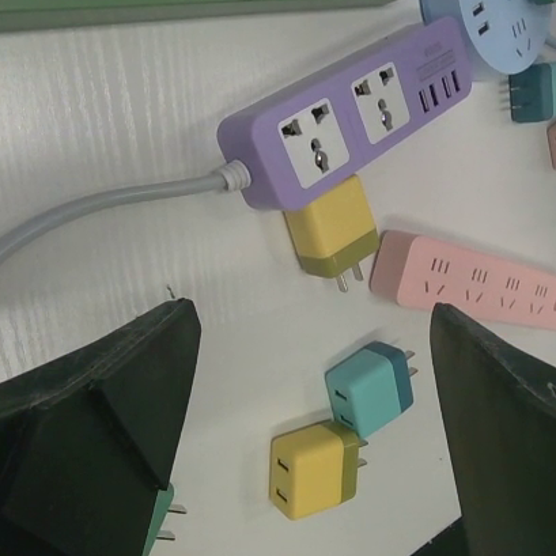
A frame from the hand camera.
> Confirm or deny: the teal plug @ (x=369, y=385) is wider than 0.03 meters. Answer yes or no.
yes
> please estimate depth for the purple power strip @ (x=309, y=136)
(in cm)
Estimated at 25.3 centimeters.
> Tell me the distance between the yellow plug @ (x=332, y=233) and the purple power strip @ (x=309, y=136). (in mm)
My estimate is 51 millimeters.
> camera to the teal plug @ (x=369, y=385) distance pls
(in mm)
Looks like 306 millimeters.
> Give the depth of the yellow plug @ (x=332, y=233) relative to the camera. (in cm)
Approximately 27.3 centimeters.
